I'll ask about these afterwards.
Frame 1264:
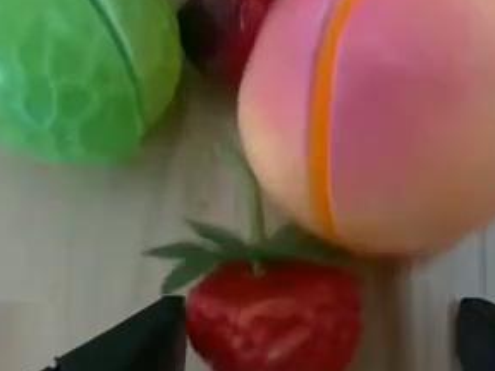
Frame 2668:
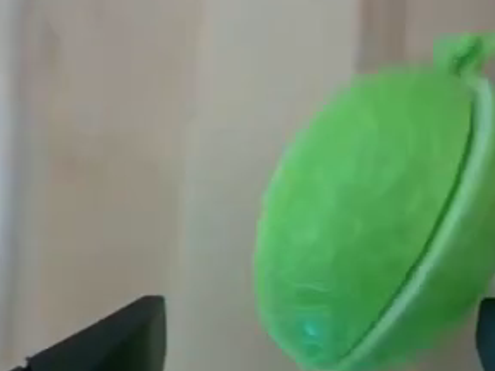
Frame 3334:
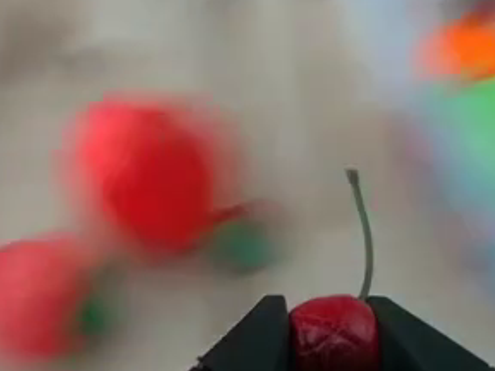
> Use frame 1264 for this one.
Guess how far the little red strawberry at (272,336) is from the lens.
Close to 96 mm.
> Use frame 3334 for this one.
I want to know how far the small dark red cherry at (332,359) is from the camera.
Somewhere near 88 mm.
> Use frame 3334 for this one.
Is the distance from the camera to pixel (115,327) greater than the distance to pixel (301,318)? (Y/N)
Y
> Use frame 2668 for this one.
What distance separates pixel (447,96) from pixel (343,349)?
They're about 51 mm apart.
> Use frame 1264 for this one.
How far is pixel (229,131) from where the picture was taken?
It's about 128 mm away.
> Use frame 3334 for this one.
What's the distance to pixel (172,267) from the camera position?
223 mm or so.
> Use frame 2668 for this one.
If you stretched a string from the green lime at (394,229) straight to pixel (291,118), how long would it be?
Roughly 63 mm.
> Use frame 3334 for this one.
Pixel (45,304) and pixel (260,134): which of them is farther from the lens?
Pixel (260,134) sits farther back.
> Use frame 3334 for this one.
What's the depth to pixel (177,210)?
Close to 201 mm.
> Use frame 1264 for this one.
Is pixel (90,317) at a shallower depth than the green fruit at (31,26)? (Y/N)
N
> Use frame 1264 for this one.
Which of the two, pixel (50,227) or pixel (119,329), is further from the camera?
Pixel (50,227).
